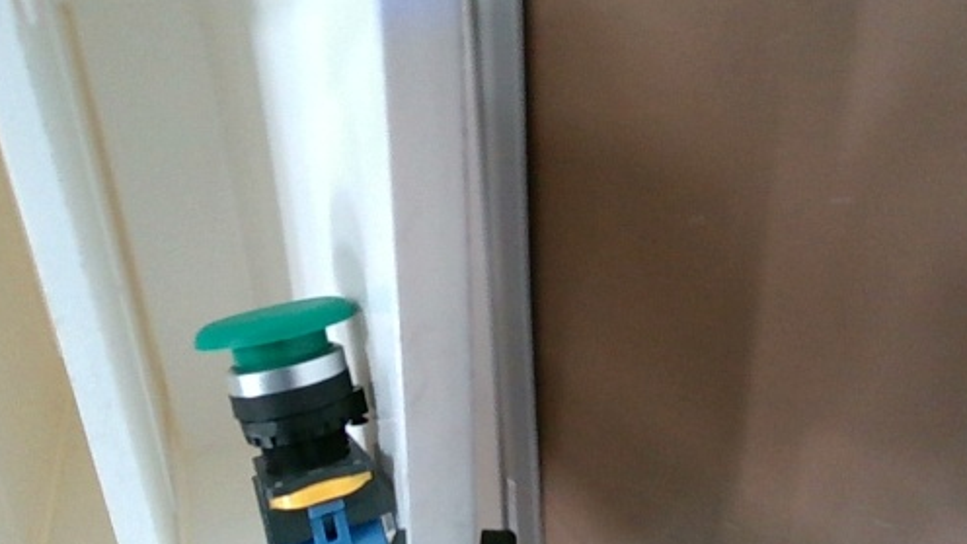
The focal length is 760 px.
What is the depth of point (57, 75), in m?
0.242
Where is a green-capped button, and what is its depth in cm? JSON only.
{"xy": [279, 336], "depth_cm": 19.1}
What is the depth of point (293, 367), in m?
0.189
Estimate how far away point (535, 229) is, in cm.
28.2
